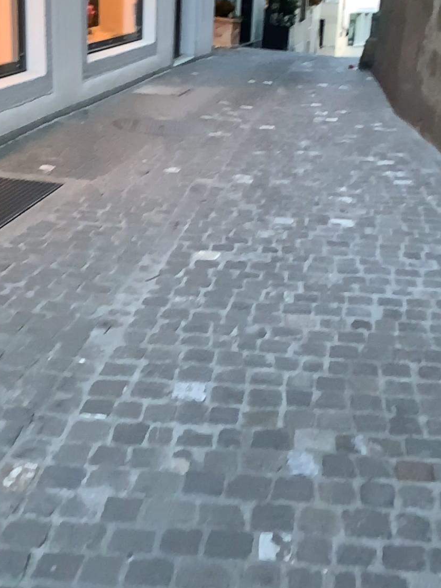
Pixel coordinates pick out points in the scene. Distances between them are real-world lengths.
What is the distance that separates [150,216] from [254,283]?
944 mm

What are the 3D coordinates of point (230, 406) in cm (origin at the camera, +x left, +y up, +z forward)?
(-3, -31, 239)

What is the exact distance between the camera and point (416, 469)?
2099 millimetres

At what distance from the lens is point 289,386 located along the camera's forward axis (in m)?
2.49

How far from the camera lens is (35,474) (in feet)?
6.83

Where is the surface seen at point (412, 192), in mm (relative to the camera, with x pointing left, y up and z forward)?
(-1027, 542, 4469)

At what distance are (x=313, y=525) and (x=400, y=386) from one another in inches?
28.2

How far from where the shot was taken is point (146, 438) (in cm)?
224

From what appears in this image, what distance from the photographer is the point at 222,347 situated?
2.73 metres

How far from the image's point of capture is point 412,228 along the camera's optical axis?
3871 millimetres

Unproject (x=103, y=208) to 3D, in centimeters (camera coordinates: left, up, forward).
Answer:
(57, 42, 407)

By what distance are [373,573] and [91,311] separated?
1.51 metres

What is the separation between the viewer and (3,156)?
4.93m

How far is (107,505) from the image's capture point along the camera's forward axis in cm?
198

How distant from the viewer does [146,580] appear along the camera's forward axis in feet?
5.73
